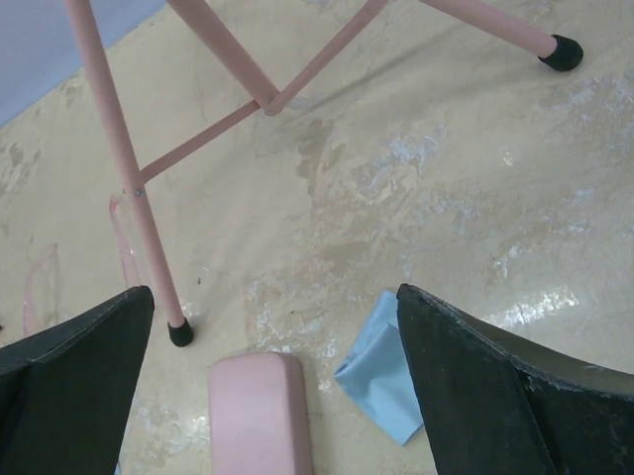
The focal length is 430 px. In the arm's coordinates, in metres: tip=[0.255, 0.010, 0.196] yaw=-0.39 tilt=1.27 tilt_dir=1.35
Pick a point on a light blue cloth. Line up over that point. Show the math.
Light blue cloth: at (373, 373)
Where the gripper would land: (396, 374)
Gap right in the picture: about -0.013 m
Gap up in the picture: about 0.001 m
Picture right, in the arm's axes = (cos(yaw), sin(yaw)) = (cos(-0.39), sin(-0.39)) = (0.925, -0.380)
Picture up, in the arm's axes = (-sin(yaw), cos(yaw)) = (0.380, 0.925)
Move = gap right * picture right + gap up * picture up = -0.013 * (0.925, -0.380) + 0.001 * (0.380, 0.925) = (-0.012, 0.006) m
Target = tip + move = (0.255, 0.010) + (-0.012, 0.006) = (0.243, 0.016) m
Length of the move = sqrt((-0.012)^2 + 0.006^2) = 0.013 m
Lined up already (within 0.02 m)? 0.013 < 0.02, so yes
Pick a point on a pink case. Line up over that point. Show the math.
Pink case: at (260, 442)
Where the gripper would land: (396, 374)
Gap right in the picture: about -0.095 m
Gap up in the picture: about -0.042 m
Picture right, in the arm's axes = (cos(yaw), sin(yaw)) = (cos(-0.39), sin(-0.39)) = (0.925, -0.380)
Picture up, in the arm's axes = (-sin(yaw), cos(yaw)) = (0.380, 0.925)
Move = gap right * picture right + gap up * picture up = -0.095 * (0.925, -0.380) + (-0.042) * (0.380, 0.925) = (-0.104, -0.003) m
Target = tip + move = (0.255, 0.010) + (-0.104, -0.003) = (0.151, 0.007) m
Length of the move = sqrt((-0.104)^2 + (-0.003)^2) = 0.104 m
Lined up already (within 0.02 m)? 0.104 >= 0.02, so no
